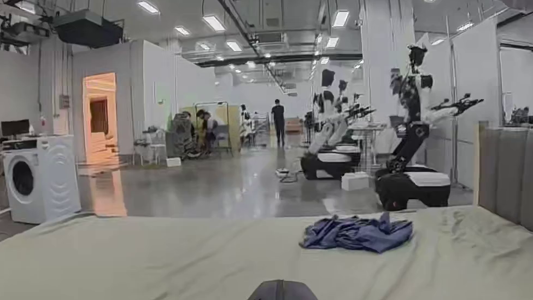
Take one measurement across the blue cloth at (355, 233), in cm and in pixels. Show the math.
Real span ≈ 34.8 cm
Opposite edges: (304, 233), (412, 233)
Span in pixels = 412 - 304 = 108 px
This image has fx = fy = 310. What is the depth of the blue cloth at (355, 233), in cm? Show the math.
Distance = focal length · real span / span in pixels = 310 · 34.8 / 108 = 99.9 cm
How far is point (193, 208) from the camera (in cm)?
320.7
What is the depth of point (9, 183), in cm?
229.3
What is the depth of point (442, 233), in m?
0.937
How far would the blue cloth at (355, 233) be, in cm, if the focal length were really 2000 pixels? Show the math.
Distance = focal length · real span / span in pixels = 2000 · 34.8 / 108 = 644.4 cm
